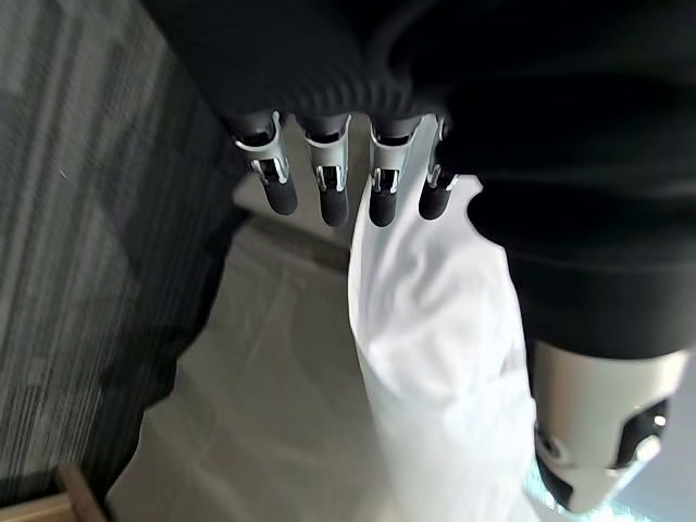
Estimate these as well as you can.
depth of the point at <8, 443> (cm) = 50.6
farther from viewpoint the point at <384, 164> vs the point at <66, 455> = point at <66, 455>
depth of the point at <135, 193> (cm) = 54.1
distance between the point at <189, 493> and the point at <221, 501> (cm) = 5.8
the point at <221, 501> range from camera (cm) = 43.8
the point at <189, 493> distance to camera (cm) = 46.2
the point at <253, 405> depth from viewpoint (cm) = 44.1
